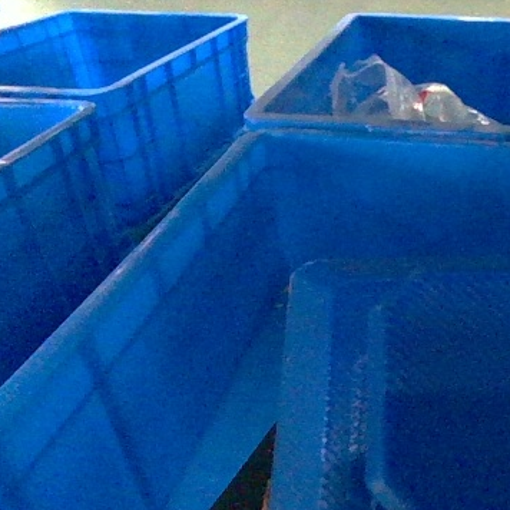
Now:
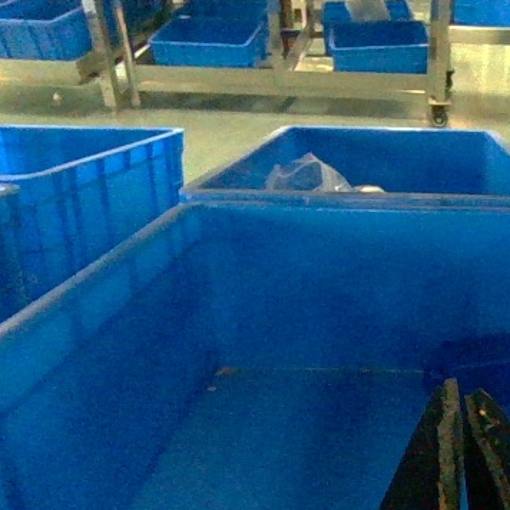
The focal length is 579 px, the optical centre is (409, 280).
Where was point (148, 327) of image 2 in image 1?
[221, 264]
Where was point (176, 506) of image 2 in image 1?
[251, 420]
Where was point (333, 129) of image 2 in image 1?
[401, 18]
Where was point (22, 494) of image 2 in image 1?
[126, 429]
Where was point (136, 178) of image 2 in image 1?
[203, 76]
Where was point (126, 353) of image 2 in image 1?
[203, 292]
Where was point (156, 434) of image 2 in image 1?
[232, 355]
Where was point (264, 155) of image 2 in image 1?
[329, 53]
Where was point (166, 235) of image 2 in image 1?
[235, 172]
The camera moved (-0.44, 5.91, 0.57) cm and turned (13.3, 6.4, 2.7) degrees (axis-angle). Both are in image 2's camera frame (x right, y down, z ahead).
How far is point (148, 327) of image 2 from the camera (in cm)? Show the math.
Same point in image 1: (221, 264)
Lens distortion: small
Without the rotation = (221, 264) rotated by (-13.3, -6.4, -2.7) degrees = (144, 414)
Disparity in y = 414 − 327 = 87 px
Pixels from centre = 414 − 280 = 134 px
Depth = (focal length × move down − pixels from centre × move ahead) ÷ disparity = (579 × 5.91 − 134 × 0.57) ÷ 87 = (3421.89 − 76.38) ÷ 87 = 3345.51 ÷ 87 = 38.5 cm
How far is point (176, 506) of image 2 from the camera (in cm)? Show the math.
Same point in image 1: (251, 420)
Lens distortion: small
Without the rotation = (251, 420) rotated by (-13.3, -6.4, -2.7) degrees = (171, 593)
Disparity in y = 593 − 506 = 87 px
Pixels from centre = 593 − 280 = 313 px
Depth = (focal length × move down − pixels from centre × move ahead) ÷ disparity = (579 × 5.91 − 313 × 0.57) ÷ 87 = (3421.89 − 178.41) ÷ 87 = 3243.48 ÷ 87 = 37.3 cm
